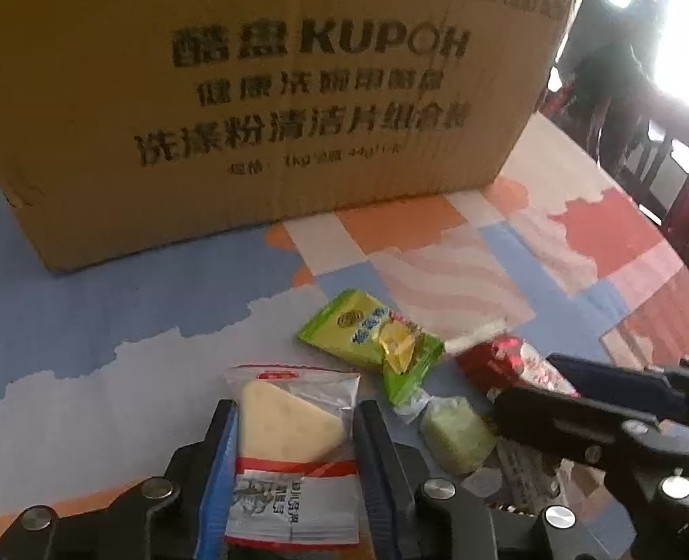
- farthest of the point at (30, 138) and the point at (216, 132): the point at (216, 132)
- distance between the point at (302, 106) and the point at (392, 255): 0.076m
- line length the point at (398, 113) to the point at (216, 132): 0.070m
